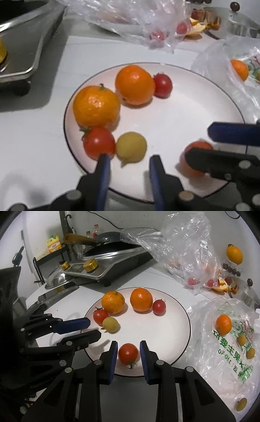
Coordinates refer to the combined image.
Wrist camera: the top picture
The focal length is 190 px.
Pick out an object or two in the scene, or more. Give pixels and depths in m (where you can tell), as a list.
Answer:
- white plate (190, 112): 0.209 m
- red tomato (201, 145)
- small yellow fruit (130, 146): 0.145 m

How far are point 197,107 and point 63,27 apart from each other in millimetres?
398

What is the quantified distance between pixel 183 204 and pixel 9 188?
154 millimetres

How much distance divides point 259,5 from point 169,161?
97.3cm

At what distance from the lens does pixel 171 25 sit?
352 mm

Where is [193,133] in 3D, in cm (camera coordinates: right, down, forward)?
(6.7, 2.9, 18.6)

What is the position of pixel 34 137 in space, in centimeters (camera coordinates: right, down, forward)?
(-10.3, 3.4, 18.1)

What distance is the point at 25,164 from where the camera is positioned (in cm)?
15.6

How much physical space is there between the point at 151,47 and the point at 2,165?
31.3cm

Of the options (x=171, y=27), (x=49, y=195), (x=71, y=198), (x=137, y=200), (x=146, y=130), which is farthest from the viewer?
(x=171, y=27)

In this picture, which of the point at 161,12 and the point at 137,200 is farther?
the point at 161,12

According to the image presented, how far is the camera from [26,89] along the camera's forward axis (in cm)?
23.2

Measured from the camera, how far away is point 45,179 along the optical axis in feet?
0.483

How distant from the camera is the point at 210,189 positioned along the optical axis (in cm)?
12.3

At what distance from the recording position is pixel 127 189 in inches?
5.23

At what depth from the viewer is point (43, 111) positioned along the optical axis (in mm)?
211

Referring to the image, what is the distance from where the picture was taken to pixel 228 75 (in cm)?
20.3

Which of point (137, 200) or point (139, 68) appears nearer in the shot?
point (137, 200)
